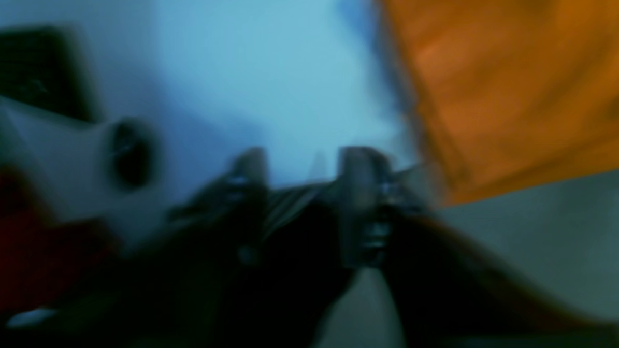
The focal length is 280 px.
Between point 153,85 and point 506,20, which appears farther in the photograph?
point 153,85

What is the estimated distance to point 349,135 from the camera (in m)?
0.236

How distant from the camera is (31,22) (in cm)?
29.6

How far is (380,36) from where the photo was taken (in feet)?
0.636

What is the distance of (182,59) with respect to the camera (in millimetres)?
257

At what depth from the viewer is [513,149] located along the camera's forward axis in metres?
0.190

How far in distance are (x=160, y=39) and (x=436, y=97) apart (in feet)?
0.786

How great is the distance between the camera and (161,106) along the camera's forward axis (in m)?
0.287

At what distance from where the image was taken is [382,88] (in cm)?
20.9

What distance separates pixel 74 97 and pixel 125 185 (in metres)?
0.111

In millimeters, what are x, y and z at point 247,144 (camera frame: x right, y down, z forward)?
(-61, -29, 277)

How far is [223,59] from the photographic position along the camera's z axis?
0.799ft

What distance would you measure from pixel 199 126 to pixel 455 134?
0.755ft

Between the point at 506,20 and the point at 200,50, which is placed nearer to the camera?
the point at 506,20

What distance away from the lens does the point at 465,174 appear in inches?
8.28

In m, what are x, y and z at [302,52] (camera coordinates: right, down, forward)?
(-0.005, -0.093, 0.218)

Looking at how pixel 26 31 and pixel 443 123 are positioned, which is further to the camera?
pixel 26 31

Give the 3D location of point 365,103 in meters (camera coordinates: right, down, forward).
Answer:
(0.044, -0.055, 0.219)

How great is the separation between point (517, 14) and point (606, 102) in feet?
0.241

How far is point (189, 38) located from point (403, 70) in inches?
7.13
